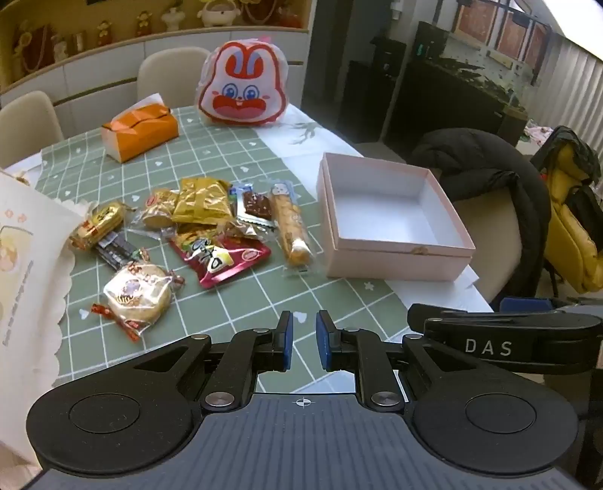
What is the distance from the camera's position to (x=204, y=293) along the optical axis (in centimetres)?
31.1

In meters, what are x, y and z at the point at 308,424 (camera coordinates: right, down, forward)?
(0.001, 0.038, 0.052)

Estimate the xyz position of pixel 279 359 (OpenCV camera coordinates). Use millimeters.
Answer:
(-8, 39, 94)

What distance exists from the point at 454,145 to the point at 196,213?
2.160 ft

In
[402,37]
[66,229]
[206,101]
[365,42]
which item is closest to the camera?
[66,229]

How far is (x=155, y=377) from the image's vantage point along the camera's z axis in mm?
63

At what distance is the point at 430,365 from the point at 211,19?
1.63 metres

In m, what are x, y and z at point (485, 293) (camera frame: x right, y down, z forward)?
(0.469, 0.113, 0.608)

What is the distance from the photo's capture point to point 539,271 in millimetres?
512

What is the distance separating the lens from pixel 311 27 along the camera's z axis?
1.17 m

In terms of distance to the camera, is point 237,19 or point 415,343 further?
point 237,19

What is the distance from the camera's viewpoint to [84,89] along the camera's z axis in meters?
0.88

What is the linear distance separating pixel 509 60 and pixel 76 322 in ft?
7.90

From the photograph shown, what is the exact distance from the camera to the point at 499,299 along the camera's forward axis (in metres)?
0.59

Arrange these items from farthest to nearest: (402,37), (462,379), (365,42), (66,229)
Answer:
(365,42) → (402,37) → (66,229) → (462,379)

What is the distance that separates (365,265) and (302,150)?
12.74 inches

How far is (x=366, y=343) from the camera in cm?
9.2

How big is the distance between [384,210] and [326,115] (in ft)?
8.40

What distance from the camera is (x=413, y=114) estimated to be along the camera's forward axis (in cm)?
201.9

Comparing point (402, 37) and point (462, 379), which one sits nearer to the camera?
point (462, 379)

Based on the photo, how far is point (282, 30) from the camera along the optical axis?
113.4 cm

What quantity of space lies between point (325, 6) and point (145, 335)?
3466mm

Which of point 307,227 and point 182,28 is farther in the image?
point 182,28
